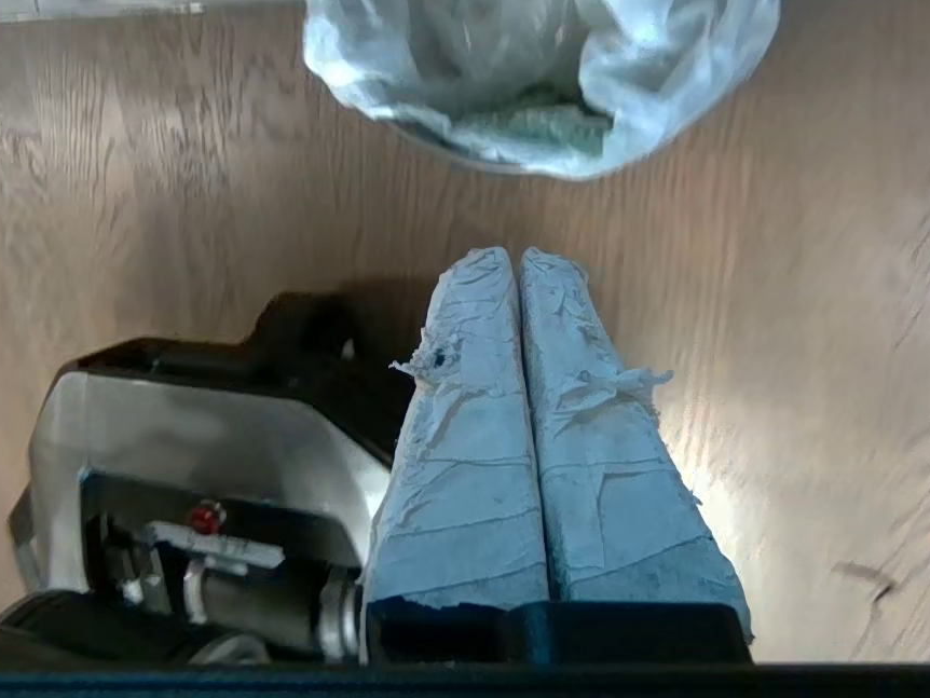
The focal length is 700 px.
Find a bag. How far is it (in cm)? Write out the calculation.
Location: (624, 52)
Edge pixels: (303, 50), (765, 50)
Size in the image = 765 − 303 = 462 px
Real size ≈ 21.4 cm
Depth = focal length × real size / size in the image = 700 × 21.4 / 462 = 32.4 cm
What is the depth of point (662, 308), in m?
0.63
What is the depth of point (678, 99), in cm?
29.3
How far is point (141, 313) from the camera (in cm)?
85.8
